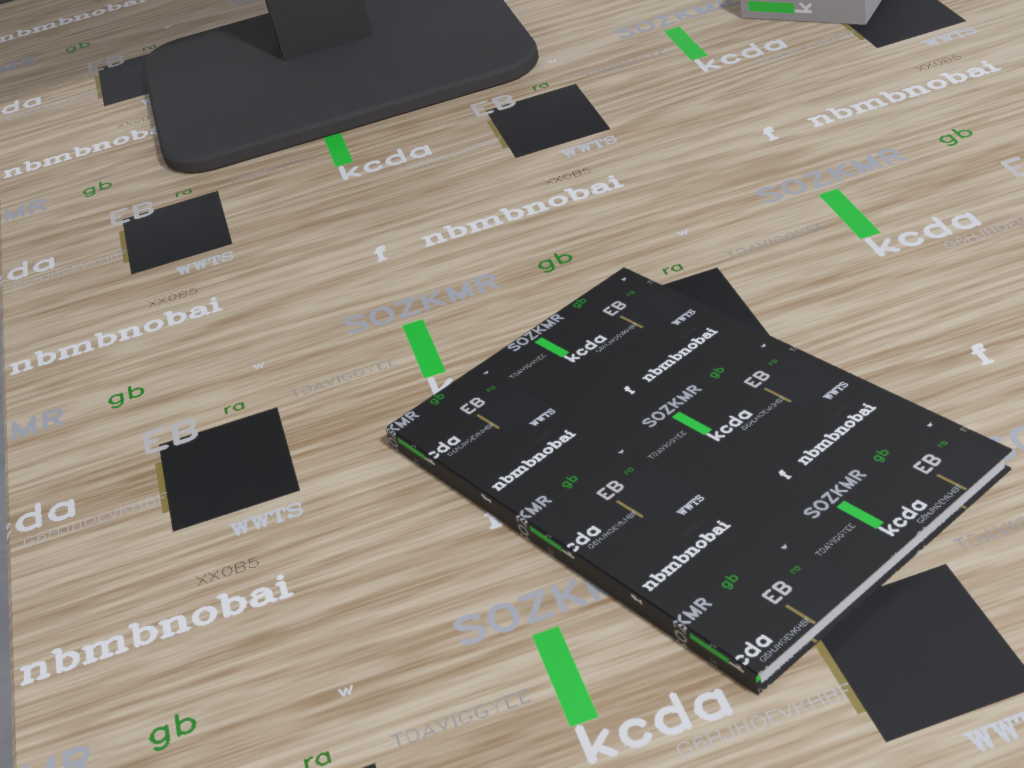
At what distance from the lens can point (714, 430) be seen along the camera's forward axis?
57.8 centimetres

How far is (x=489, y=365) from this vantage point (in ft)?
2.082

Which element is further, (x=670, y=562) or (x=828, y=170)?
(x=828, y=170)

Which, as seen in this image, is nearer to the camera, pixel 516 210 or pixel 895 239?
pixel 895 239

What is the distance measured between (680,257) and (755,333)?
8.2 cm

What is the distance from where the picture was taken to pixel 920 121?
74.5cm

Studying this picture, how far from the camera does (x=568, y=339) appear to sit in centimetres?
63.9

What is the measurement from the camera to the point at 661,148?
2.519 ft

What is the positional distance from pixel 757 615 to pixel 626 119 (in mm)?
366

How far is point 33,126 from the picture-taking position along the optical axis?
917 millimetres

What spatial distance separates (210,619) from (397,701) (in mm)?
88

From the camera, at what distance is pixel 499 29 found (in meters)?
0.886

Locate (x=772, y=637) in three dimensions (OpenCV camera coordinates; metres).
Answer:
(0.085, 0.082, 0.494)

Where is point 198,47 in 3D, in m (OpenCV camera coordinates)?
(-0.194, -0.208, 0.941)

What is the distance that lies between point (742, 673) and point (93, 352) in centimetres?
36.7

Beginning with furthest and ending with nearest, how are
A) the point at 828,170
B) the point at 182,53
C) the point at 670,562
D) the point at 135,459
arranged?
1. the point at 182,53
2. the point at 828,170
3. the point at 135,459
4. the point at 670,562

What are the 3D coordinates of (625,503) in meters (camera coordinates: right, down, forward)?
(0.041, 0.044, 0.555)

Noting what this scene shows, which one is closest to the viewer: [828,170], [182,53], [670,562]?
[670,562]

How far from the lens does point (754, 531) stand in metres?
0.533

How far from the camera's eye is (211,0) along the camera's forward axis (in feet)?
3.354

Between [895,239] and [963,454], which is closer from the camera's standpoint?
[963,454]

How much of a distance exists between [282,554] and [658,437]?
0.150 meters

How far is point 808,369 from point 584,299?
0.110 metres
